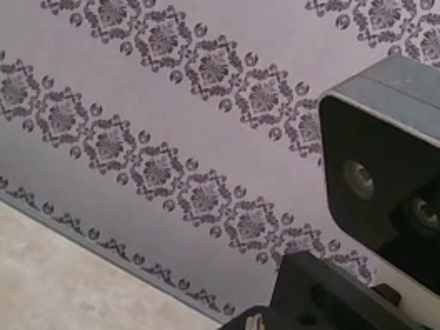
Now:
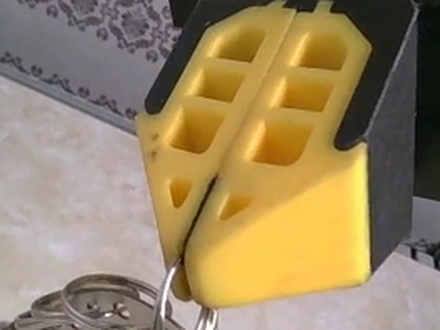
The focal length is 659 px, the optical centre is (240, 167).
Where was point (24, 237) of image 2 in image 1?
out of view
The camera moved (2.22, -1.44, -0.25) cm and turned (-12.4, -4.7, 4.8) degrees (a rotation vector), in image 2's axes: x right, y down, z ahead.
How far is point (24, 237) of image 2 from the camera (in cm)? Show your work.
In image 1: out of view, so can't triangulate
Depth ≈ 51.5 cm
